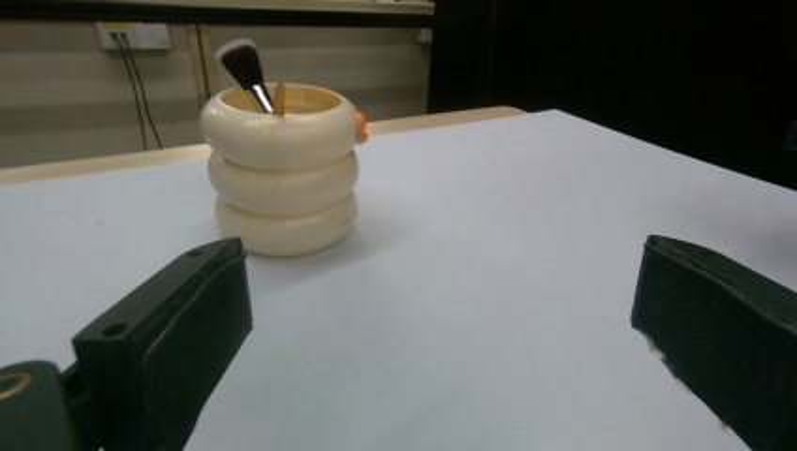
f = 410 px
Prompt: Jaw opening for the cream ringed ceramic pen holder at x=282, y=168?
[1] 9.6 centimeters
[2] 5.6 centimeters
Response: 1

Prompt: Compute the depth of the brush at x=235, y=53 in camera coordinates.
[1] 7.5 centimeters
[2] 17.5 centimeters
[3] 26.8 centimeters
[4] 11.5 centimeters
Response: 3

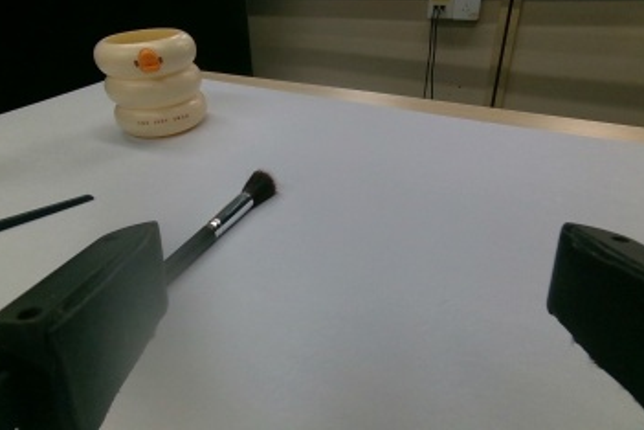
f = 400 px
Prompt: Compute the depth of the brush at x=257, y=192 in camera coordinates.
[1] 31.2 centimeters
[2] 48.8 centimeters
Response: 1

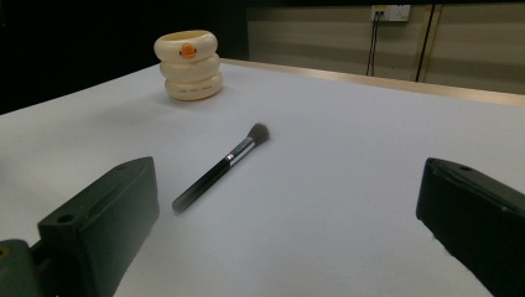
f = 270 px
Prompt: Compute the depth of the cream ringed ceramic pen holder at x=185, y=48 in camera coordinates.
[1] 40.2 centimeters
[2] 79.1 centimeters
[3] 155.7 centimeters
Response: 1

